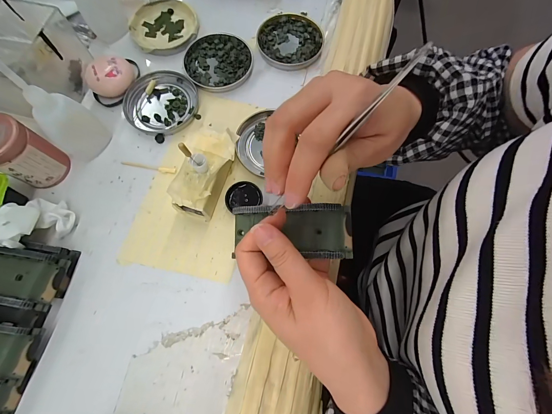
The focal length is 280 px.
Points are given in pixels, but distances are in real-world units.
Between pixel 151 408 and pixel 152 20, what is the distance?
1.377 feet

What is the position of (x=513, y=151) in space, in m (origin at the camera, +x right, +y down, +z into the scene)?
(0.162, -0.038, 0.191)

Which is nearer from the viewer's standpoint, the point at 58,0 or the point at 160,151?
the point at 160,151

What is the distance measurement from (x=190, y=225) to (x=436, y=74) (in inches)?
9.70

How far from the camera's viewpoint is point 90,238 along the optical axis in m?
0.268

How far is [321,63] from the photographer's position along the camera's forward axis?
0.331m

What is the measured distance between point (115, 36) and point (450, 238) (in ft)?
1.360

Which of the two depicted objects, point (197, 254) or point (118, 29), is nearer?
point (197, 254)

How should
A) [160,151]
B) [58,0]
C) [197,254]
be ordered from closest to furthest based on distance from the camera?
[197,254]
[160,151]
[58,0]

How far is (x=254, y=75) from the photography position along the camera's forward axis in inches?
12.96

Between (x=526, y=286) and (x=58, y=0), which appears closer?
(x=526, y=286)

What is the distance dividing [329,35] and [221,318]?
34.3cm

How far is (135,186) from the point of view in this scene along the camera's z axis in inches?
11.22

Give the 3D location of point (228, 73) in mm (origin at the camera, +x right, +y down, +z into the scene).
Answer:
(-55, -154, 324)

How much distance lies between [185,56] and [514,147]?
1.086 ft

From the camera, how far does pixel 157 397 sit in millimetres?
231

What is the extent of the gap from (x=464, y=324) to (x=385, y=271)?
0.146 m

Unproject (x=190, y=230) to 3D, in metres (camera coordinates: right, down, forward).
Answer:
(-0.084, 0.023, 0.272)

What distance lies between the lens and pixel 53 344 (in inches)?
9.51

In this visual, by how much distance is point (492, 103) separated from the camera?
27.7 cm

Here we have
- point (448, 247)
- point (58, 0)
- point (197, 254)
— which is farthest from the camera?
point (58, 0)

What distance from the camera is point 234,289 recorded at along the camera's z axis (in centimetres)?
25.5

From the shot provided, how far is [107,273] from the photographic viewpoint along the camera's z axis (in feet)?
0.848
